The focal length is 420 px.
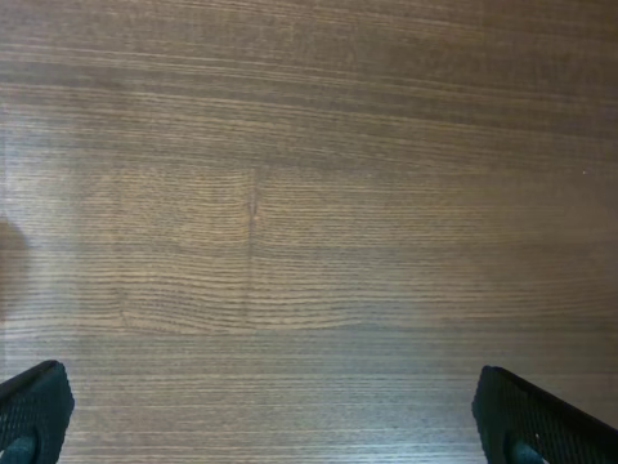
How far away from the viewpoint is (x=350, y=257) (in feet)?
0.900

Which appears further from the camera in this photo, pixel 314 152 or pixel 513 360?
pixel 513 360

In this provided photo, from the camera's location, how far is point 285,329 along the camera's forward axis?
0.260 m

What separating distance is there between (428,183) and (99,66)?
8.84 inches

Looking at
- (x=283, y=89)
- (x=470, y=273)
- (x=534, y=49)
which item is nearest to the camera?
(x=283, y=89)

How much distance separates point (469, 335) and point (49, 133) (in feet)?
0.972

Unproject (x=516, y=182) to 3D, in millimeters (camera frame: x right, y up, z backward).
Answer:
(147, 35, -310)

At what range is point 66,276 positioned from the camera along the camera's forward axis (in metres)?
0.230

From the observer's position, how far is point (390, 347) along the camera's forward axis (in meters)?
0.276

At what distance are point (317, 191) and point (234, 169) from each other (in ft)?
0.180

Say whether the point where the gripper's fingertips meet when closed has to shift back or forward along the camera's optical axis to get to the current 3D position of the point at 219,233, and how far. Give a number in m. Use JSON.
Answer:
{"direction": "forward", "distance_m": 0.160}

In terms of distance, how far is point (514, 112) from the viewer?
31.5cm

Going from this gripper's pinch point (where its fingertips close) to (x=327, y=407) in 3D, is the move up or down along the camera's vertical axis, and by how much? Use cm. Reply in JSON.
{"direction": "down", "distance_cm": 7.5}

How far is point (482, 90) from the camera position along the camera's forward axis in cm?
30.9

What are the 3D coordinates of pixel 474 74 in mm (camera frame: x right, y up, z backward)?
(118, 113, -309)

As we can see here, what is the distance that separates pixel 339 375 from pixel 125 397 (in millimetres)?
129

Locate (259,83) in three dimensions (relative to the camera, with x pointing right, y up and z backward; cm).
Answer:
(-3.2, 9.6, -26.8)

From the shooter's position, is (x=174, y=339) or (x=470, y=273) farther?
(x=470, y=273)

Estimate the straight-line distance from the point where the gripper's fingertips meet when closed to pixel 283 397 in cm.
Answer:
17.5

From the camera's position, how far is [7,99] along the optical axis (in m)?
0.228

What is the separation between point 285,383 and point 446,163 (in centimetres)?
18.3

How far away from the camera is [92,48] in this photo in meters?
0.243

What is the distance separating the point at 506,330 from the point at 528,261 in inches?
2.03

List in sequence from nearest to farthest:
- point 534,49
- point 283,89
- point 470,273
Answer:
point 283,89
point 470,273
point 534,49

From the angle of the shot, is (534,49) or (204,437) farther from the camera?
(534,49)

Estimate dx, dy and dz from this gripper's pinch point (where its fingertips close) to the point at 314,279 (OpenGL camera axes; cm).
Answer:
(1.2, 0.5, -17.3)

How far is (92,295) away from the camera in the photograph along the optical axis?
233mm
